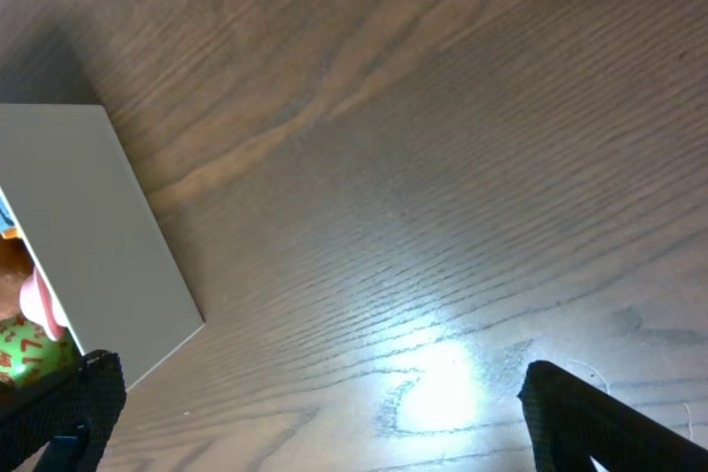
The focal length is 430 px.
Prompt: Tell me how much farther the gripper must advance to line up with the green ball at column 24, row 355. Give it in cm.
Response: approximately 18.4 centimeters

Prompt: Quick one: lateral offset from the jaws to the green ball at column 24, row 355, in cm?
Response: 22.9 centimeters left

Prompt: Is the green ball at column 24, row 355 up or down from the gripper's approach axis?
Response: down

